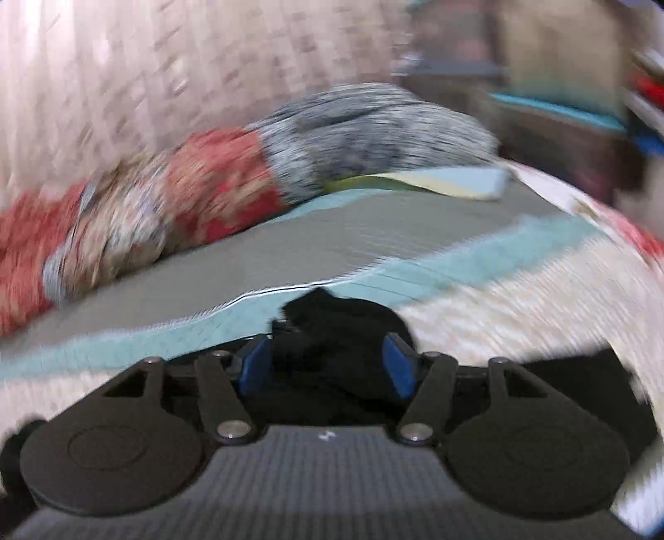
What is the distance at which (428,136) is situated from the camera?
1.859 ft

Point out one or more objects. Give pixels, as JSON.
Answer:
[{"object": "pants", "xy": [332, 328]}]

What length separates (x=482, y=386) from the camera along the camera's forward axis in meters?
0.077

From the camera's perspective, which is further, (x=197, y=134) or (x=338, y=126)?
(x=197, y=134)

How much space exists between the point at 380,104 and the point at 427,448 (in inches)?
27.56

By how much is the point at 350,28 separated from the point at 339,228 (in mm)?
1050

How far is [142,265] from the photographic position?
557 mm

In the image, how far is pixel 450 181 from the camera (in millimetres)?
483

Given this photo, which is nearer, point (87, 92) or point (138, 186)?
point (138, 186)

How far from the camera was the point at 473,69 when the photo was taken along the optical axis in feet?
2.264

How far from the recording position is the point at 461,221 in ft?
1.222

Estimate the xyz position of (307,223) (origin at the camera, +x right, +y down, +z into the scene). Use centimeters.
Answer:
(-3.2, -6.8, 50.0)

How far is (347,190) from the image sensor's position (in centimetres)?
58.2

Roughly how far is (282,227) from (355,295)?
0.835 feet

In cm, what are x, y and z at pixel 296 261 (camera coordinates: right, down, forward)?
(-3.9, -0.6, 39.8)

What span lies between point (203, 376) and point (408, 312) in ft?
0.706

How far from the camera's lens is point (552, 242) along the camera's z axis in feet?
0.904

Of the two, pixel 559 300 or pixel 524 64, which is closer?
pixel 559 300
